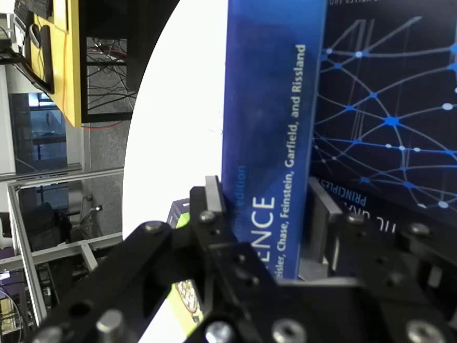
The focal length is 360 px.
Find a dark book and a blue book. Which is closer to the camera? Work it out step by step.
Dark book: at (413, 130), depth: about 21.3 cm
Blue book: at (267, 99), depth: about 13.3 cm
Comparison: 13.3 < 21.3
Answer: blue book
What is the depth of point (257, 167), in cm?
14.0
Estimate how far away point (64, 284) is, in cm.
246.6
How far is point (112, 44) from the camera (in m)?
2.329
